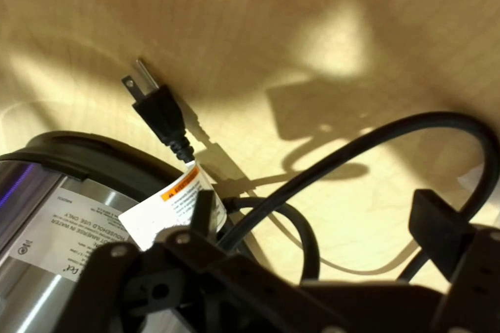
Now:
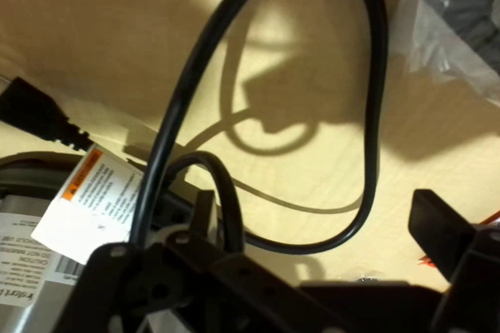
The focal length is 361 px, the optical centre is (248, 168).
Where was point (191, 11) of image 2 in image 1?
[322, 101]
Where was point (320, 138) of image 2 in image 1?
[368, 213]
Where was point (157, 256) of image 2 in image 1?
on the gripper
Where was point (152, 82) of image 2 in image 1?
[255, 131]
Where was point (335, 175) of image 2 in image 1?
[364, 239]
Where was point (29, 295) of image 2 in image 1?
hidden
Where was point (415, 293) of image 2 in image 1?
on the gripper
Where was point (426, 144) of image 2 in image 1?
hidden
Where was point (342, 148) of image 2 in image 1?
[382, 225]
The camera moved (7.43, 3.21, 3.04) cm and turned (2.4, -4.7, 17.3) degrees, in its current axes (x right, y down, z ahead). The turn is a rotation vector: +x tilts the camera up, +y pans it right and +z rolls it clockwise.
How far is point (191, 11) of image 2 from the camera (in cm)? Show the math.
In image 1: (322, 101)
Lens distortion: small
Without the rotation = (322, 101) rotated by (-2.4, 4.7, -17.3) degrees = (331, 92)
Parallax in x = 331 - 191 = 140 px
Pixels from centre = 331 - 248 = 83 px
Depth = (focal length * move right - pixels from centre * move ahead) / parallax = (361 * 7.43 - 83 * 3.04) / 140 = (2682.23 - 252.32) / 140 = 2429.91 / 140 = 17.4 cm
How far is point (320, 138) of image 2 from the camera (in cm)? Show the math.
In image 1: (368, 213)
Lens distortion: small
Without the rotation = (368, 213) rotated by (-2.4, 4.7, -17.3) degrees = (413, 186)
Parallax in x = 413 - 320 = 93 px
Pixels from centre = 413 - 248 = 165 px
Depth = (focal length * move right - pixels from centre * move ahead) / parallax = (361 * 7.43 - 165 * 3.04) / 93 = (2682.23 - 501.6) / 93 = 2180.63 / 93 = 23.4 cm
